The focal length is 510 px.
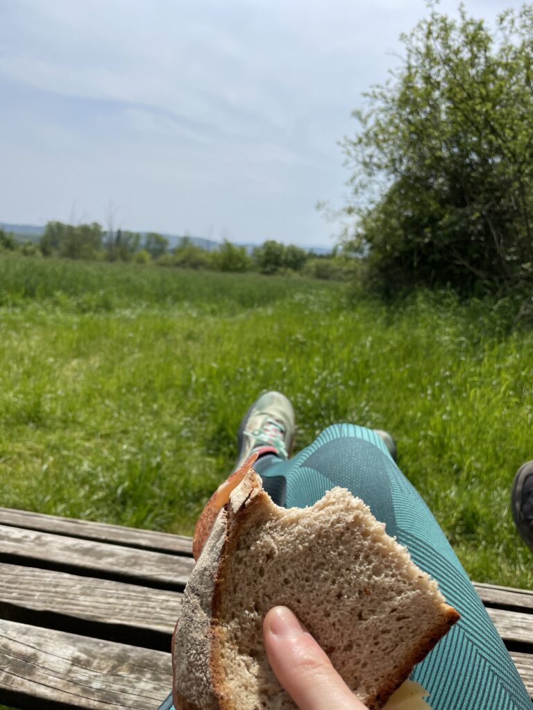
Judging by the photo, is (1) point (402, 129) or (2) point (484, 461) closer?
(2) point (484, 461)

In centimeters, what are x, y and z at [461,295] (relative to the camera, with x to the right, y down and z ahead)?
(281, -85, 730)

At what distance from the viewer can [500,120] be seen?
5.82m

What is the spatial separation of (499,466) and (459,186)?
5555 millimetres

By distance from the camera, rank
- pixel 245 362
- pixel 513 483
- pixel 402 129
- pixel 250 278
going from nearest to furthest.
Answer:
pixel 513 483 → pixel 245 362 → pixel 402 129 → pixel 250 278

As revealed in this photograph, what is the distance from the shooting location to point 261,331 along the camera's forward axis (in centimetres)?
552

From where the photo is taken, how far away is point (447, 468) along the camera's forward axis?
2.94 m

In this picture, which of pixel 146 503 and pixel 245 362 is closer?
pixel 146 503

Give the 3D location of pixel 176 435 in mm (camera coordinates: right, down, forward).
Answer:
(-600, 540, 3389)

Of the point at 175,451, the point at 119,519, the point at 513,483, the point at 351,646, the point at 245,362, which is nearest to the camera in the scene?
the point at 351,646

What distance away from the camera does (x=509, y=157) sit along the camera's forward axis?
586 centimetres

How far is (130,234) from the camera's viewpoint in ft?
160

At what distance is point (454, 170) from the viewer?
7.18 metres

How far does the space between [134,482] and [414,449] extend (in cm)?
163

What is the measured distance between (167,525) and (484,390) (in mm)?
2396

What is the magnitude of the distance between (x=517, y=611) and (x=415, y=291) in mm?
6399

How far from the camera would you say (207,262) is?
60219 mm

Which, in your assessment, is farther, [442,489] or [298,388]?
[298,388]

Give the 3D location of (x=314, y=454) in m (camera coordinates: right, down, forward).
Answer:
(0.17, 0.34, 1.75)

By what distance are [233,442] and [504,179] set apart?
16.3 feet

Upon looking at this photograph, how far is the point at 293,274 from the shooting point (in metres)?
47.7

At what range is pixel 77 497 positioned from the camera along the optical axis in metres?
2.68

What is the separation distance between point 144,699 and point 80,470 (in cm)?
198
